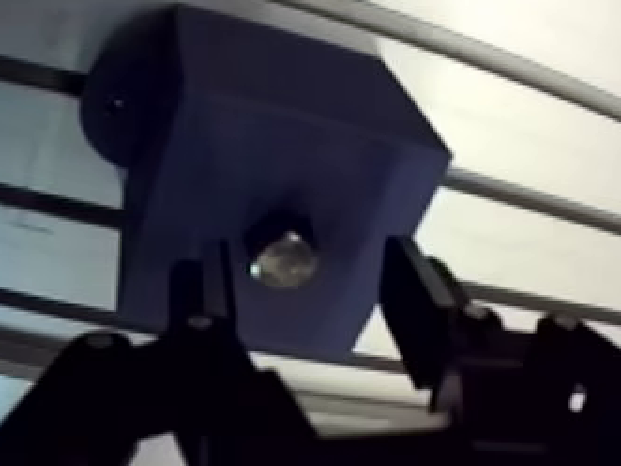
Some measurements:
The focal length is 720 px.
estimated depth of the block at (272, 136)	7 inches
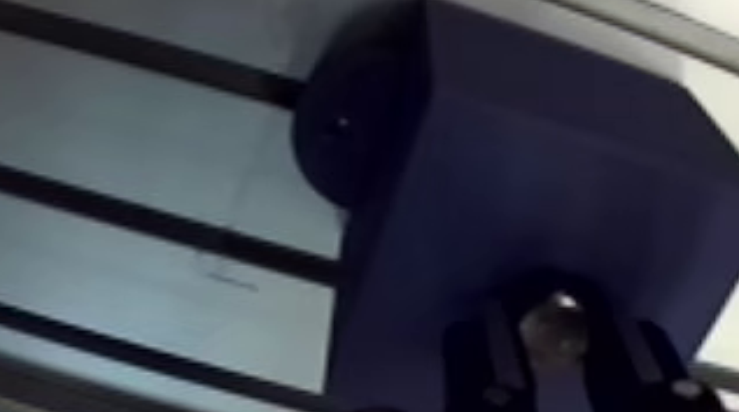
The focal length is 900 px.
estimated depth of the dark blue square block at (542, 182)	7 inches
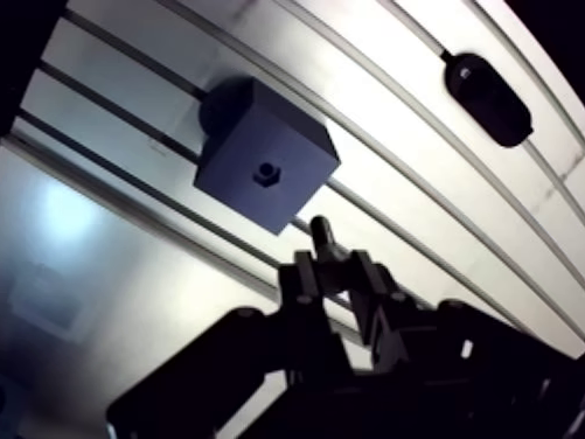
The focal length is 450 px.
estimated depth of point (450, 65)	13 inches
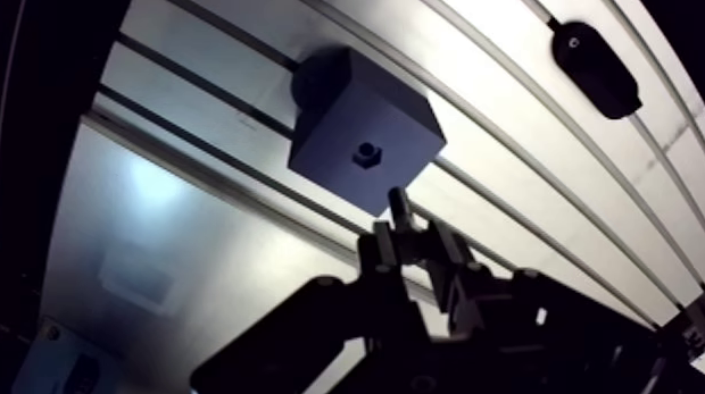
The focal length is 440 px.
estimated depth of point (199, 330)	19 inches
